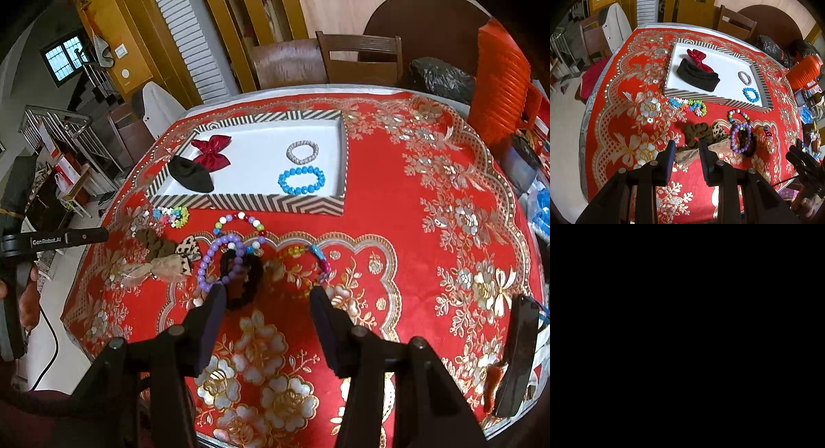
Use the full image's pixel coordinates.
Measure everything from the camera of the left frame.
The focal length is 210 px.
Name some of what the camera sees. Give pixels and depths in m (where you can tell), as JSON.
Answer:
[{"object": "small colourful charm strand", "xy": [321, 262]}, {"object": "red bow", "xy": [210, 152], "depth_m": 0.371}, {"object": "red flowered tablecloth", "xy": [430, 166], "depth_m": 0.257}, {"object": "striped tray", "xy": [247, 202], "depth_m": 0.271}, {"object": "blue bead bracelet", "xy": [302, 179]}, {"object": "silver bracelet", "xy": [302, 151]}]

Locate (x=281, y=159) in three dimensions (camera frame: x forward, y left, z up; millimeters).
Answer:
(335, -27, 126)

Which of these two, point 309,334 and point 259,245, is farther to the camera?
point 259,245

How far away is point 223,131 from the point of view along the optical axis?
437mm

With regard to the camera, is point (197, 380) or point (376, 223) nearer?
point (197, 380)

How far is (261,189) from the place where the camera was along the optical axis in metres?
0.307

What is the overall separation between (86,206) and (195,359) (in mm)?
3469

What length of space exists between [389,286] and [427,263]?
5.9 cm

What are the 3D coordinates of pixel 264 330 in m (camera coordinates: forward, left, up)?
(0.201, 0.001, -0.097)

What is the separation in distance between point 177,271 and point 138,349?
0.614 feet

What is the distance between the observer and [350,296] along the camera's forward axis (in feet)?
0.648

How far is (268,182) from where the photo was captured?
12.32 inches

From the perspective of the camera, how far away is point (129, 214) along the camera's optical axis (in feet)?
1.248

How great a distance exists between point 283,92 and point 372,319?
61.3 cm

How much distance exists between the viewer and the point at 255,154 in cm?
36.3

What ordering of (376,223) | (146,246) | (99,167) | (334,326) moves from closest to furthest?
(334,326), (376,223), (146,246), (99,167)

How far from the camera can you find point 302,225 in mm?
259

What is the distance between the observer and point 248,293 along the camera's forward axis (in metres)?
0.223
